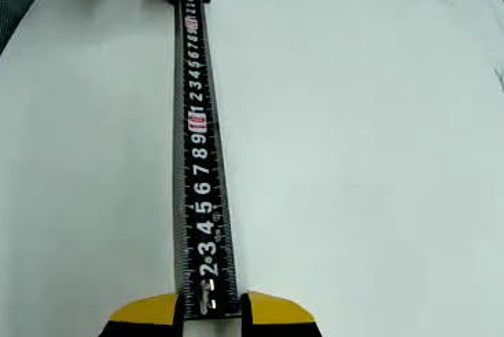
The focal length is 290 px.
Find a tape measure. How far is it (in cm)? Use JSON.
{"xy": [203, 256], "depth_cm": 12.1}
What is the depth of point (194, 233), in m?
0.132
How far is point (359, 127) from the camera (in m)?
0.181
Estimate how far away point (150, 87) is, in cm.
19.2
